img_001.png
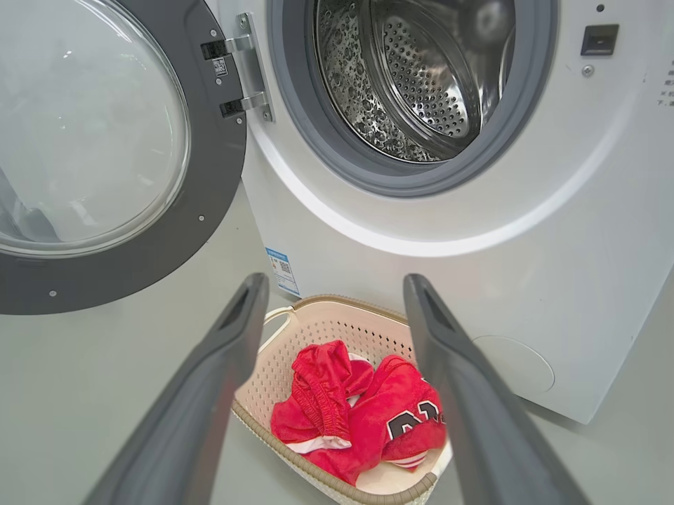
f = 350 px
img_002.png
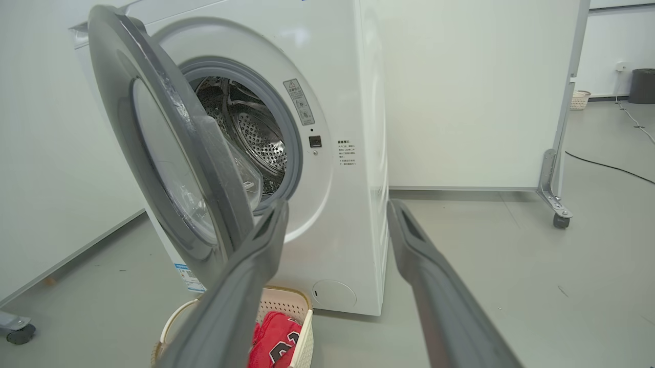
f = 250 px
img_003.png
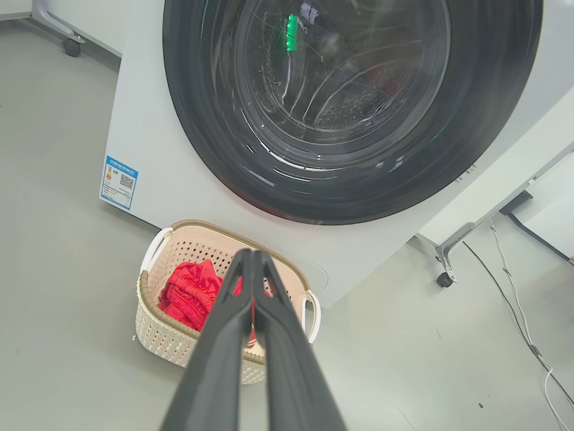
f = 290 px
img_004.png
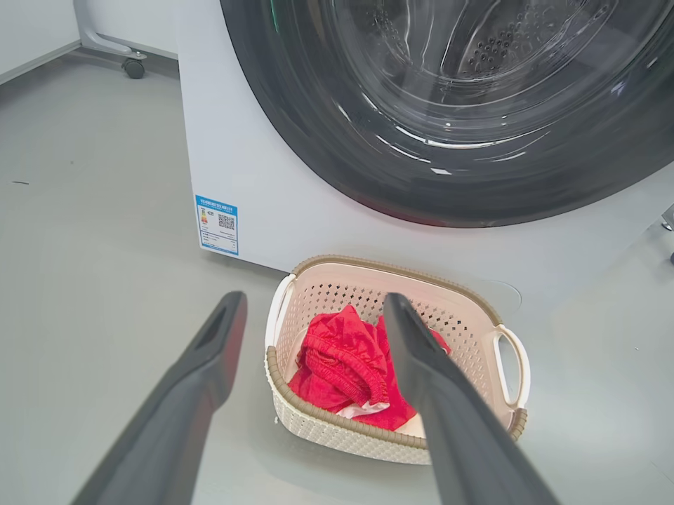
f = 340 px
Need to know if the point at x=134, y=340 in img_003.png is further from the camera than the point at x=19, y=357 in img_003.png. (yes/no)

Yes

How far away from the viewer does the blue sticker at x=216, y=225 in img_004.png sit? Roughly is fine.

0.53 metres

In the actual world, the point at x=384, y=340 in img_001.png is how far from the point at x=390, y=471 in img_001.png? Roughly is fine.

0.19 metres

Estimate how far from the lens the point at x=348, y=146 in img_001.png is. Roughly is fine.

0.51 metres

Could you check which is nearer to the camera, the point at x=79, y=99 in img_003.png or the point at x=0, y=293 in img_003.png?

The point at x=0, y=293 in img_003.png

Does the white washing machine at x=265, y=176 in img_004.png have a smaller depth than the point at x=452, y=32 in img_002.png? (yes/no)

Yes

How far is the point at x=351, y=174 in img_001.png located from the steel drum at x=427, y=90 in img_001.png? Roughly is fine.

0.45 metres

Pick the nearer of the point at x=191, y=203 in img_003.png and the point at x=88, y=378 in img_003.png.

The point at x=88, y=378 in img_003.png

